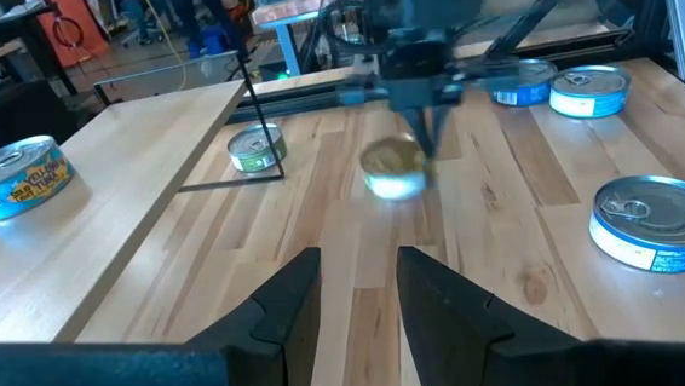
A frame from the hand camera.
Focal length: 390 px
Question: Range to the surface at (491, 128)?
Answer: 53 centimetres

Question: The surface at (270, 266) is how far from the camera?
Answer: 41 centimetres

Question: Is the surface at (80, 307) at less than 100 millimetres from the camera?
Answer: no

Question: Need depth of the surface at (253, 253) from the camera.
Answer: 43 centimetres

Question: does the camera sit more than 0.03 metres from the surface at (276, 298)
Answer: yes

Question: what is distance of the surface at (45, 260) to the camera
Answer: 25 centimetres

